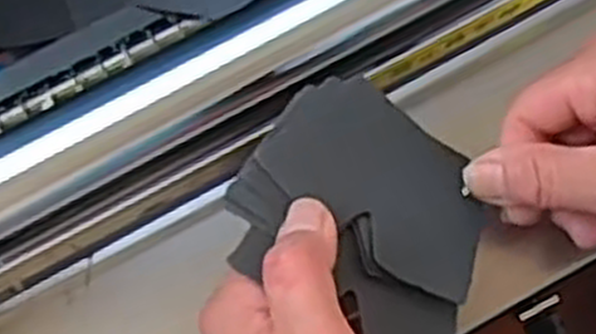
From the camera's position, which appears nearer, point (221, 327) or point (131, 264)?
point (221, 327)

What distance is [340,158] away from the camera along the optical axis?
33.8 centimetres

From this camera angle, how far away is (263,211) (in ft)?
1.066

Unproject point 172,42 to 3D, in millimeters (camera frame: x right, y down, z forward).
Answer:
(-56, -56, 445)

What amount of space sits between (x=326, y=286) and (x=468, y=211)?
7.3cm

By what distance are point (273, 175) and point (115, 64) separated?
14.8cm

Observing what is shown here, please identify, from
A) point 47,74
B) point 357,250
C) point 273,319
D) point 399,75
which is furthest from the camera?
point 47,74

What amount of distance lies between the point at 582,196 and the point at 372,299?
0.256 ft

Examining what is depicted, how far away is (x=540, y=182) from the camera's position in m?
0.330

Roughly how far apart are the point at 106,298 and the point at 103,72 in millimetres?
110

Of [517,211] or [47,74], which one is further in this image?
[47,74]

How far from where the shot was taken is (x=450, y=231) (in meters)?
0.345

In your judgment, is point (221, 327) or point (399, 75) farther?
point (399, 75)

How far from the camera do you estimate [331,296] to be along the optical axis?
0.302 m

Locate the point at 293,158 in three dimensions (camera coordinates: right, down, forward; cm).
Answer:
(-0.1, -0.3, 33.3)

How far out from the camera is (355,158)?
1.114 ft

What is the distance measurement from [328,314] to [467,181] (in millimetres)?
81

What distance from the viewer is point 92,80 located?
0.446 metres

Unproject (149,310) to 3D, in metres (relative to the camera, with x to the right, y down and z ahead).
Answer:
(-0.058, 0.056, 0.389)

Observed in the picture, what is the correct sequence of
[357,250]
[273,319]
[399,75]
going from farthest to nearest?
1. [399,75]
2. [357,250]
3. [273,319]

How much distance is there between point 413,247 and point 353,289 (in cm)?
2.5

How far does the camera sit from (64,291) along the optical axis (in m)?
0.394

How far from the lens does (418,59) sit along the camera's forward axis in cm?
38.0
